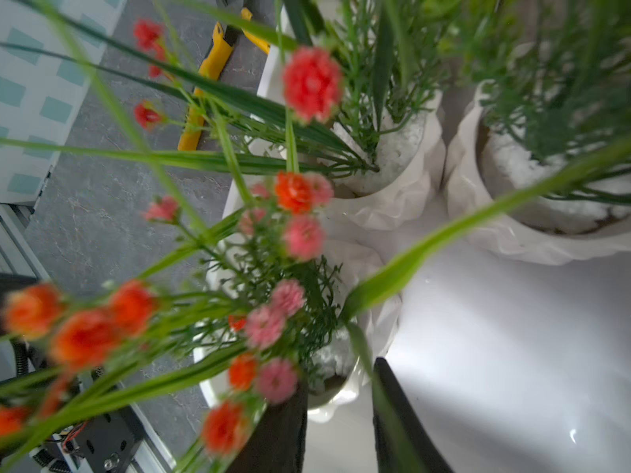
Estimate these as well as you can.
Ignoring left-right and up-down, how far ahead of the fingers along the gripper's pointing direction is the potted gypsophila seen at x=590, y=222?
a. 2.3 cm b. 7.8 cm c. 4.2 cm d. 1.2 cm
c. 4.2 cm
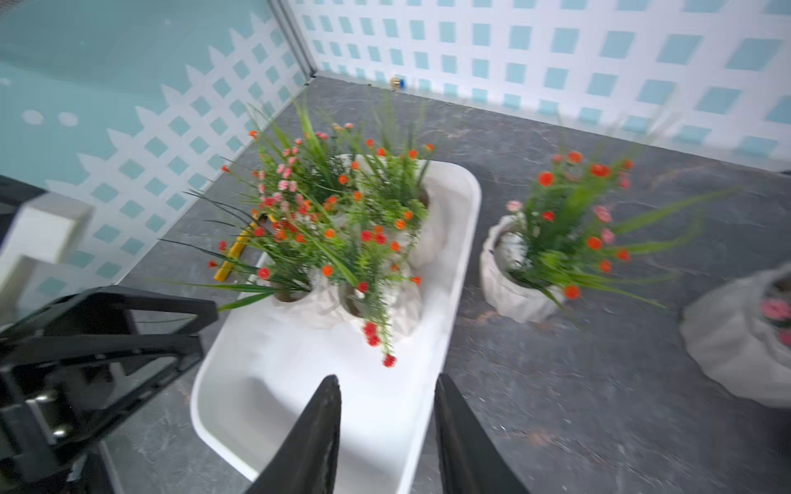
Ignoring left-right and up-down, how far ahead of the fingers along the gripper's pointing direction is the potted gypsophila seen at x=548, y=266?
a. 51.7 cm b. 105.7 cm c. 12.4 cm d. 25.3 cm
c. 12.4 cm
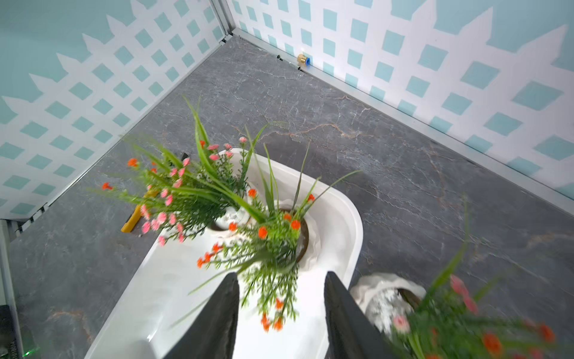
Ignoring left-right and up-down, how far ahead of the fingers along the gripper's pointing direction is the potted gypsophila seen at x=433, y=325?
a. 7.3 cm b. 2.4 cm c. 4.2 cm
b. 2.4 cm
